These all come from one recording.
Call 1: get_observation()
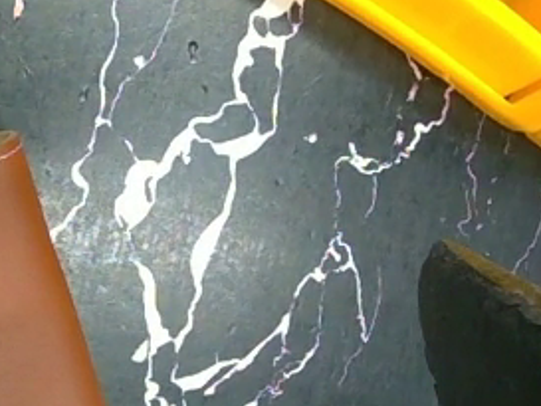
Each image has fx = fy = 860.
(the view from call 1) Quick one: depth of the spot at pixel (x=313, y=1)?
Approx. 25.6 centimeters.
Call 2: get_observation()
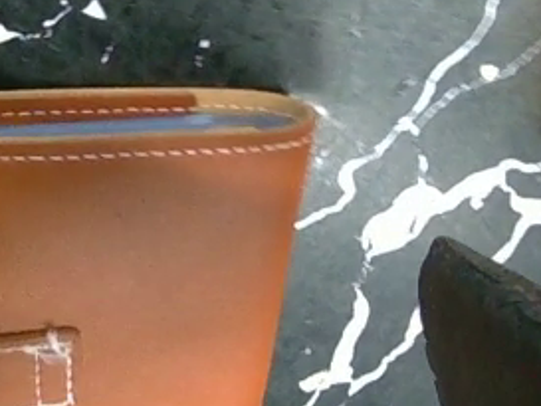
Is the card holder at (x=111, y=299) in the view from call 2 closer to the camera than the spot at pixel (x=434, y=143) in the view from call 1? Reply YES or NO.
YES.
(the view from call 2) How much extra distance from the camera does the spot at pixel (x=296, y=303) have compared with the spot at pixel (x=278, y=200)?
Approx. 3.6 centimeters.
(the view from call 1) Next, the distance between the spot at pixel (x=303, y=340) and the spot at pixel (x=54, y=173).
Approx. 10.2 centimeters.
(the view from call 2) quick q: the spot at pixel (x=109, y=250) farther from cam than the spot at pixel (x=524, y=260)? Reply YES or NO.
NO.
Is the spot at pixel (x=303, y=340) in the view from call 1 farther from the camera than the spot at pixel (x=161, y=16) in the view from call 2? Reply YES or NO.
YES.
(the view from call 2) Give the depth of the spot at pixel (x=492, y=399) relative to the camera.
Approx. 12.1 centimeters.
